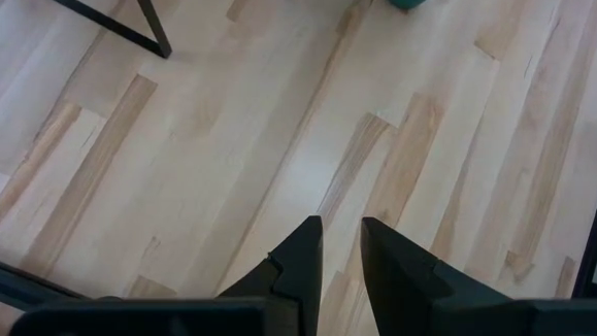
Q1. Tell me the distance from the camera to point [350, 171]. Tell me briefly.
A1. Roughly 352 mm.

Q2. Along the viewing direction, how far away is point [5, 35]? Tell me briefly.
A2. Maybe 315 mm.

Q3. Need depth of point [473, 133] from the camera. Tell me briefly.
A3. About 386 mm from the camera.

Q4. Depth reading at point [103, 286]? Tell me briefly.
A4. About 296 mm from the camera.

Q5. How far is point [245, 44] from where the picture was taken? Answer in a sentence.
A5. The camera is 355 mm from point [245, 44].

